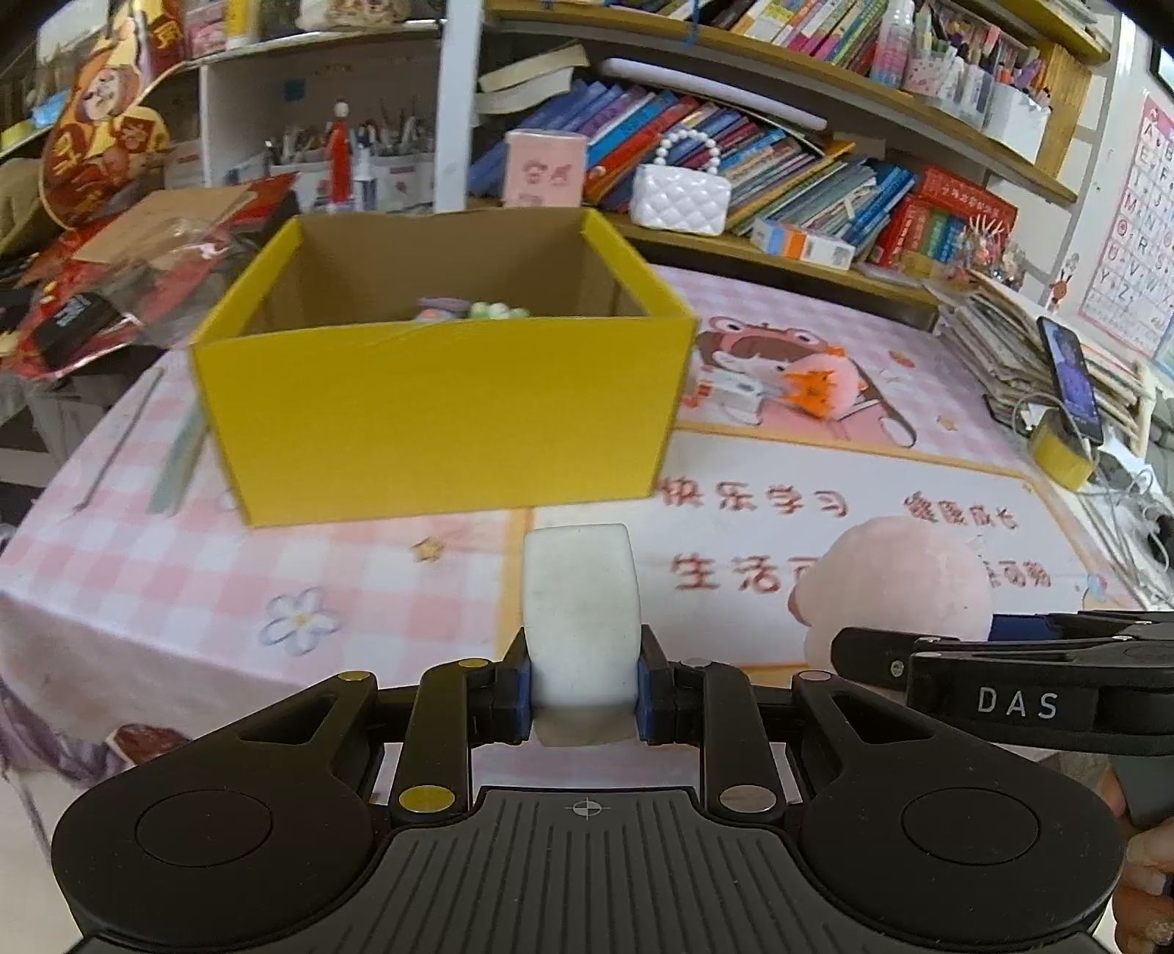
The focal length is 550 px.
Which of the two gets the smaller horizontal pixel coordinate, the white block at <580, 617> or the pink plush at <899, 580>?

the white block

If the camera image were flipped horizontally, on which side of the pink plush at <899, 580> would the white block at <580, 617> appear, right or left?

right

